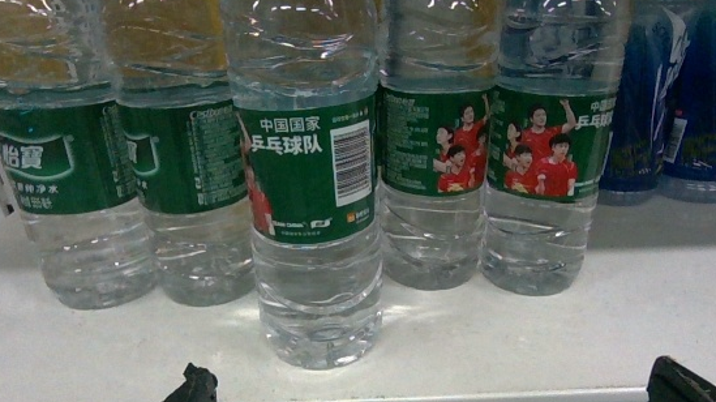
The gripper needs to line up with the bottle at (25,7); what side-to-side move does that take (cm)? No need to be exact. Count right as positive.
-17

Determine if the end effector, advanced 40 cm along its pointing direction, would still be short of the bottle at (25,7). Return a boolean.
False

